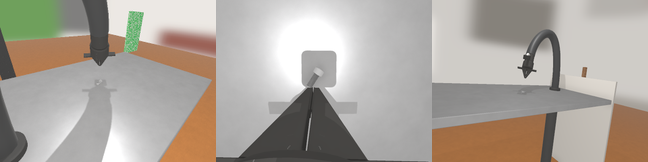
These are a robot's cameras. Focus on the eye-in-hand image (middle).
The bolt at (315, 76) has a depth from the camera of 193 mm.
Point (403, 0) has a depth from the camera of 195 mm.
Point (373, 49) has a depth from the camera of 204 mm.
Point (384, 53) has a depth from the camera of 206 mm.
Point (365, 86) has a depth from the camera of 212 mm.
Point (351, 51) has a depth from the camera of 202 mm.
